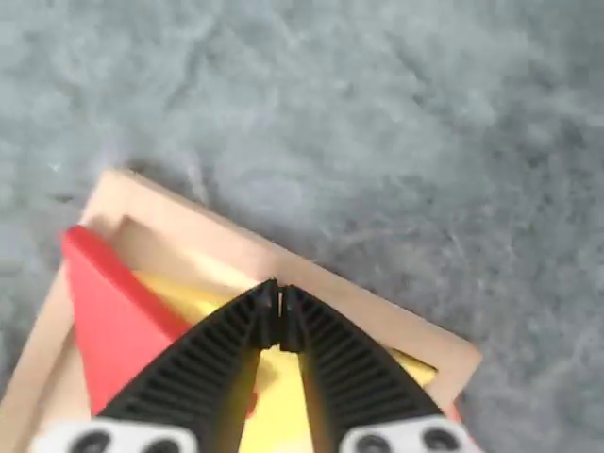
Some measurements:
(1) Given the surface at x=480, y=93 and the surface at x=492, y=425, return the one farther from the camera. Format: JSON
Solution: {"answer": "surface at x=492, y=425"}
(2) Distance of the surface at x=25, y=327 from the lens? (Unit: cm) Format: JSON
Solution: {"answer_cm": 13.5}
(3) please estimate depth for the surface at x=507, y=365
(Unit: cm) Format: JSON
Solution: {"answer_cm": 13.8}
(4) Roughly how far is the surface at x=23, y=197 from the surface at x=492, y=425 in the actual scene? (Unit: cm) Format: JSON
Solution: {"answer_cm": 16.4}
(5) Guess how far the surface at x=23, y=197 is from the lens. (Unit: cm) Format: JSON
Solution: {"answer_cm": 12.6}
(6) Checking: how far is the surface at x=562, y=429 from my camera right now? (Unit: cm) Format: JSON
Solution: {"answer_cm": 14.4}
